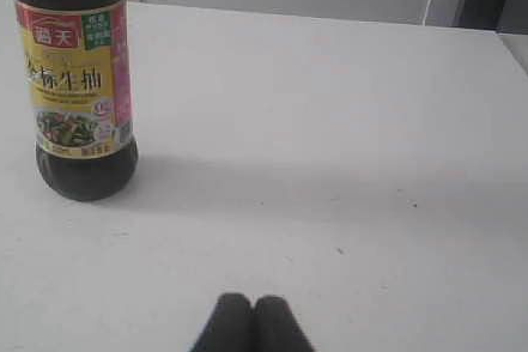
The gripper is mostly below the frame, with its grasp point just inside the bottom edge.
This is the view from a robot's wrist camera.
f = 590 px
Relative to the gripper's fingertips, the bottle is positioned 3.9 in left, 0.7 in up and 9.2 in forward.
